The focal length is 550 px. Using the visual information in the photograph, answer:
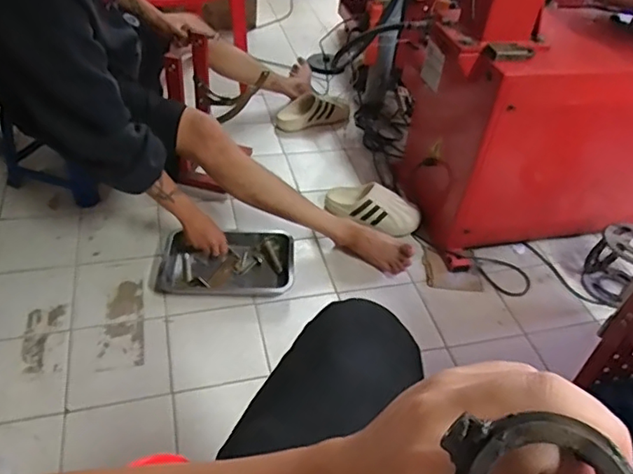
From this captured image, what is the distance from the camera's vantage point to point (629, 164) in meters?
1.390

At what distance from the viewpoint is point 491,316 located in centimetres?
125.4

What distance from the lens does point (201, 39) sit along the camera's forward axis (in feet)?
4.599

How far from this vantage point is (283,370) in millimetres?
571

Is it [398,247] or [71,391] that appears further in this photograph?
[398,247]

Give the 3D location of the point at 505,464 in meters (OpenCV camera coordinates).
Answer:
(0.059, 0.071, 0.171)

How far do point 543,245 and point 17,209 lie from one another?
4.473 ft

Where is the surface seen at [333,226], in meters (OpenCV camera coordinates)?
(0.041, -0.026, 1.321)

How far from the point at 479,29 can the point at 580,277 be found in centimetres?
67.9

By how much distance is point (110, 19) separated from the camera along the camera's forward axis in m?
1.196

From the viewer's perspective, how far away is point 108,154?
3.814 ft

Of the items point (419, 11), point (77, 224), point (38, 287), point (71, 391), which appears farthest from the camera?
point (419, 11)

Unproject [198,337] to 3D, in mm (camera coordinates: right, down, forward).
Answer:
(-251, 214, 1167)

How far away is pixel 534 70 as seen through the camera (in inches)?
43.42

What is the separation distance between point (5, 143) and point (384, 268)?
1.025 m

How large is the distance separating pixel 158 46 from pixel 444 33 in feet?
2.457

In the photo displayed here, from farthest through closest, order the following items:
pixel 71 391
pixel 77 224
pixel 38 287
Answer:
1. pixel 77 224
2. pixel 38 287
3. pixel 71 391

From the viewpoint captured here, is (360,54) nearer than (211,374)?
No

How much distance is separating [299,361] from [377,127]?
1.283 metres

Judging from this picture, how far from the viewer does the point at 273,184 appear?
4.130 ft

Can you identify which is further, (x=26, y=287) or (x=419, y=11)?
(x=419, y=11)

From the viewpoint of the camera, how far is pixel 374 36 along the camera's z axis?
165.5 cm

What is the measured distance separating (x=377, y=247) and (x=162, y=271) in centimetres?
50.6
